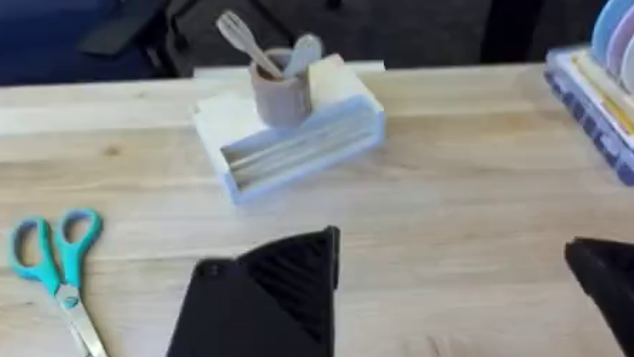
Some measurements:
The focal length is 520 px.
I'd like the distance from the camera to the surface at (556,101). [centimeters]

57.6

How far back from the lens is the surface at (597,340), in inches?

16.3

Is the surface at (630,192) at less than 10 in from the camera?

no

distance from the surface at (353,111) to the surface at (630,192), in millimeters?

290

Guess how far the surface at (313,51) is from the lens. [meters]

0.468

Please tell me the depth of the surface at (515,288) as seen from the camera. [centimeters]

44.7

